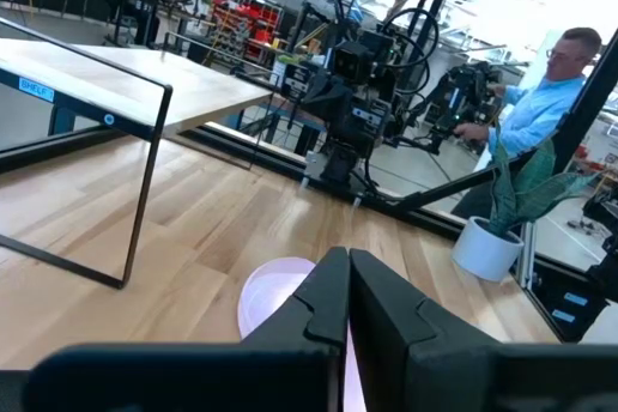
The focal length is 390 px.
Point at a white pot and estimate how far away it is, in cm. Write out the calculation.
Position in the image: (485, 254)
Opposite edges: (474, 274), (494, 236)
Span in pixels = sqrt((494 - 474)^2 + (274 - 236)^2) = 43 px
Real span: about 7.3 cm
Distance from the camera = focal length * real span / span in pixels = 390 * 7.3 / 43 = 66.2 cm
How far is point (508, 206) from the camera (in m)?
0.634
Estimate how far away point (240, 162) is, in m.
0.762
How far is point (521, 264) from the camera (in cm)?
70.8
